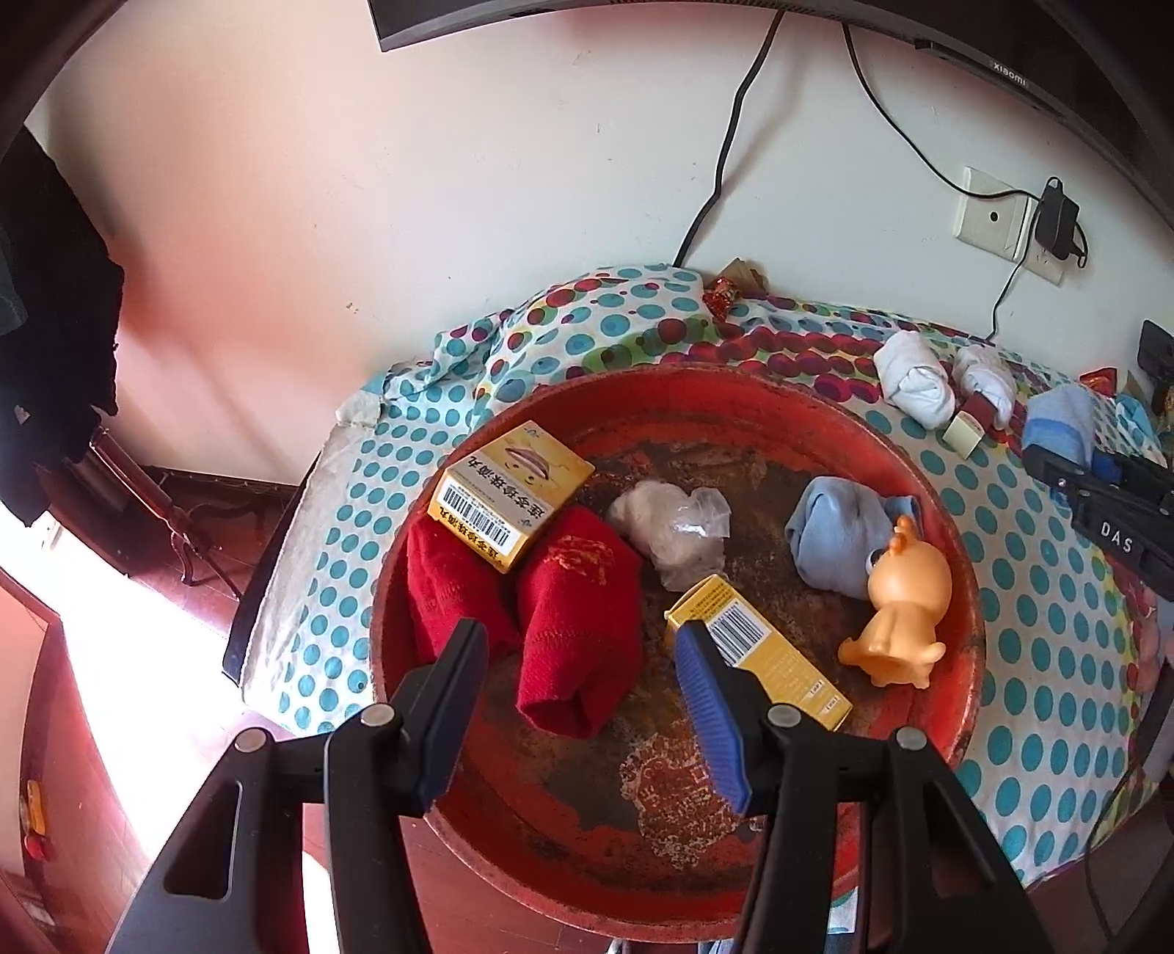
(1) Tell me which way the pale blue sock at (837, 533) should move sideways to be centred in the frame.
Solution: left
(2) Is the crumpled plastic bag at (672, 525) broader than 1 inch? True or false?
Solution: True
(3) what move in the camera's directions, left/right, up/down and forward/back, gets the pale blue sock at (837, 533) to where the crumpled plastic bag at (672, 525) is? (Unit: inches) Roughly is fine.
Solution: left: 3, up: 0, forward: 1
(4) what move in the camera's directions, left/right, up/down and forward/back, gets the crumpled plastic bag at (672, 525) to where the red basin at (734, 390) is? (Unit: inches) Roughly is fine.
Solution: right: 2, up: 3, forward: 3
